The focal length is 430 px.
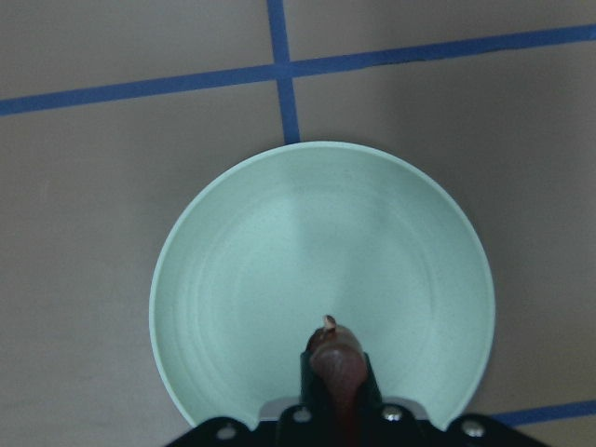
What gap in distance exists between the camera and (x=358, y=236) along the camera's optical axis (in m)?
0.27

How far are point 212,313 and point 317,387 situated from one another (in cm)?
14.8

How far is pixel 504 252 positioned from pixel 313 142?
0.464ft

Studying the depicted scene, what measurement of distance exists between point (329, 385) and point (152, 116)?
0.20 metres

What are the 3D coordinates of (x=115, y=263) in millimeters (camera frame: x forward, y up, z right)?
(272, -26, -118)

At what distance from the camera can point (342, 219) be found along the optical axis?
266 mm

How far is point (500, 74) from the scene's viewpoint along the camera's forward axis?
10.60 inches

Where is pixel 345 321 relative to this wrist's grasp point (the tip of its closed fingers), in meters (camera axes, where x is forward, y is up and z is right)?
(0.110, -0.004, 0.016)

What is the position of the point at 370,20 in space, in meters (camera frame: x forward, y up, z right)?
(0.267, 0.125, 0.042)

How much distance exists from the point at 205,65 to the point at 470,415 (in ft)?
0.78

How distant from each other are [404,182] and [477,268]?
6.6cm

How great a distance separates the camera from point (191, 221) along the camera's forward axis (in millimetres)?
247

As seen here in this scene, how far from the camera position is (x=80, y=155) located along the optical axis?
26.9 cm

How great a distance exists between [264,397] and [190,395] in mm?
46

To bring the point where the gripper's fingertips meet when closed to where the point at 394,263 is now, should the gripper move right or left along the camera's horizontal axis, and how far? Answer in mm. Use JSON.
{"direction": "right", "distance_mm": 46}

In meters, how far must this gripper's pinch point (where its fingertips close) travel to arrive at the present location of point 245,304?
0.12

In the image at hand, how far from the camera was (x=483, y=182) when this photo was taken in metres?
0.27

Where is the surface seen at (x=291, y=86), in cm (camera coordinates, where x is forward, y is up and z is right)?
(26.8, 8.5, -0.6)

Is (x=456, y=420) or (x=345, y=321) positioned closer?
(x=456, y=420)

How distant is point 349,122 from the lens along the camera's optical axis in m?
0.27

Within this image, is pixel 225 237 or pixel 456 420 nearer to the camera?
pixel 456 420

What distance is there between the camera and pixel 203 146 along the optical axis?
10.59 inches

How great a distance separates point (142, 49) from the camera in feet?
0.87

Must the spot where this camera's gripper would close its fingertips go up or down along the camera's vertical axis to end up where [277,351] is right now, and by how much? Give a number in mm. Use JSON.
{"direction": "down", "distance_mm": 22}
